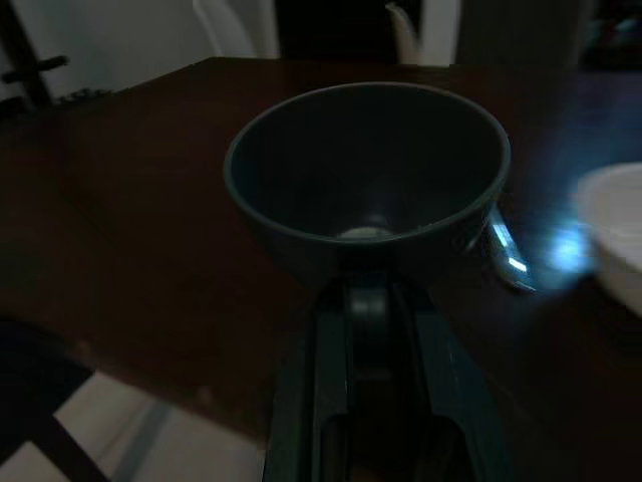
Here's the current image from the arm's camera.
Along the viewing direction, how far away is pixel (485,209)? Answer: ~11.0 cm.
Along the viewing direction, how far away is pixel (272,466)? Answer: ~6.2 cm.
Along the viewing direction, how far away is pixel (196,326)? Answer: ~22.1 cm.
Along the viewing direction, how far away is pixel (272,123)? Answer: ~15.6 cm.
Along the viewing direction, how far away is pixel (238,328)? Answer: ~21.6 cm.
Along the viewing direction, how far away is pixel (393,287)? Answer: ~9.7 cm.
